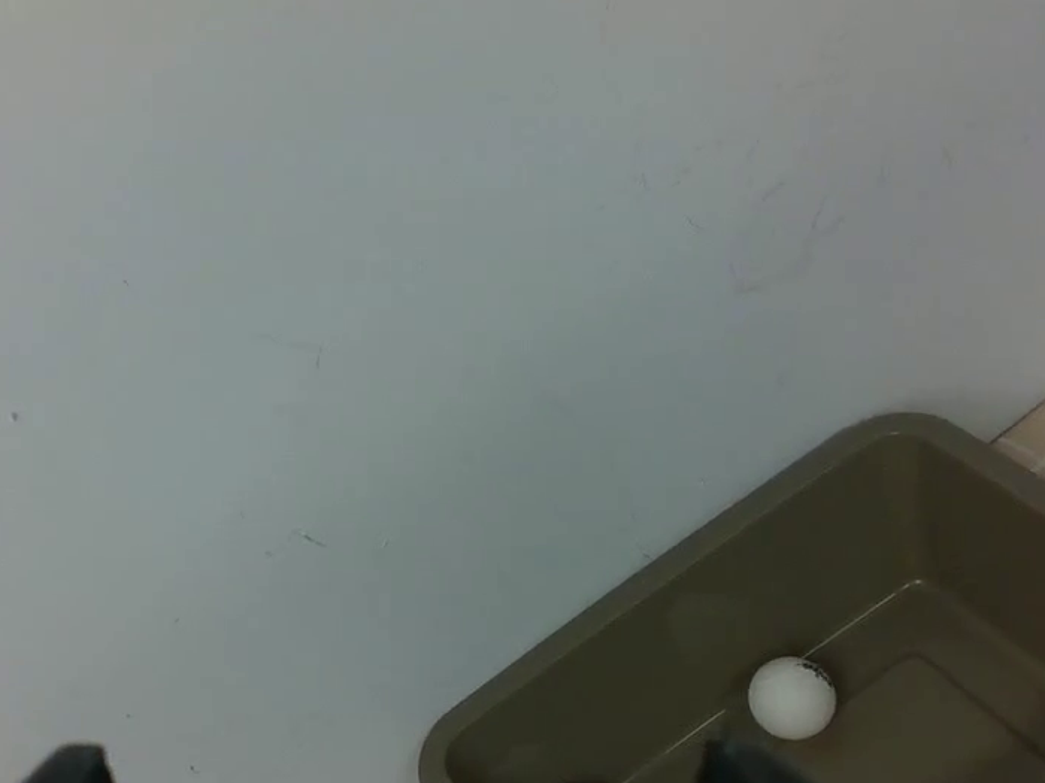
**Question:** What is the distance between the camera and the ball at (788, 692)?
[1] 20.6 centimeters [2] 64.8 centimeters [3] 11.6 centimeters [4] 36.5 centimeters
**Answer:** [2] 64.8 centimeters

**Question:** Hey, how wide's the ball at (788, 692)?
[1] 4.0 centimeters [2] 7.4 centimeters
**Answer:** [1] 4.0 centimeters

